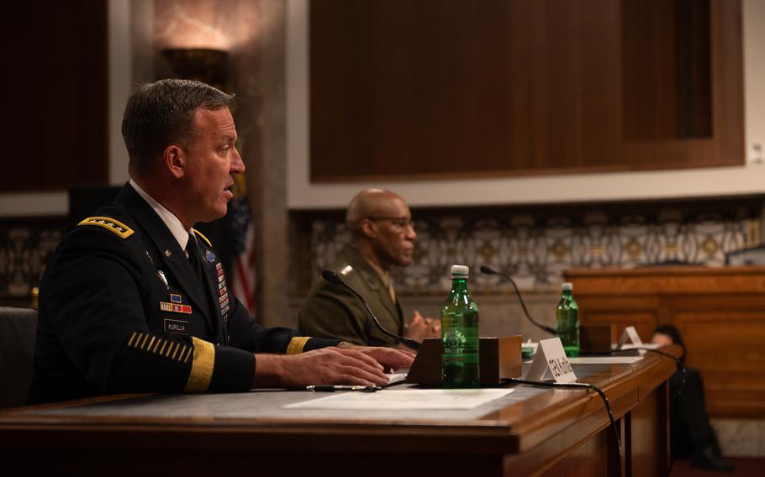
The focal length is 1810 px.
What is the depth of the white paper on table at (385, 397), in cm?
280.7
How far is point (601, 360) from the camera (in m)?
5.253
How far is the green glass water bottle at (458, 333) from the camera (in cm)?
335.8
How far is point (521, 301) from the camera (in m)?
6.152
